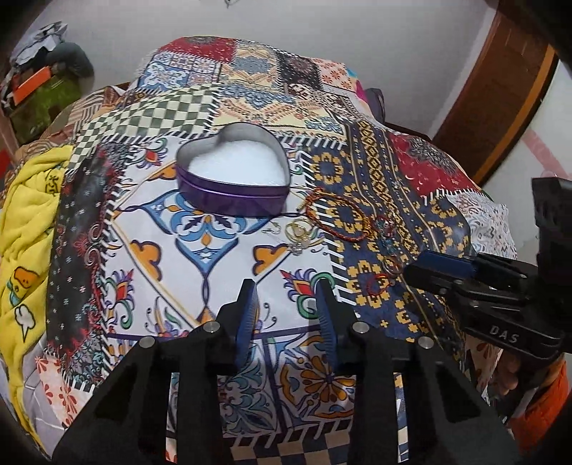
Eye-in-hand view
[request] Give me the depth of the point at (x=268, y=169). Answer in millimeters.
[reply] 185 mm
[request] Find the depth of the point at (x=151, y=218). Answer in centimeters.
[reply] 15.1 cm
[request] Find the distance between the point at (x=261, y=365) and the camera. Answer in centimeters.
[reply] 11.4 cm
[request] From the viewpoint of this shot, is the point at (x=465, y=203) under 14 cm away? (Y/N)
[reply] N
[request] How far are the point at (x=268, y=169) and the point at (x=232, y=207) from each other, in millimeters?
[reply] 46 mm
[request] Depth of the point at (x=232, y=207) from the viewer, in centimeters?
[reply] 17.1 cm
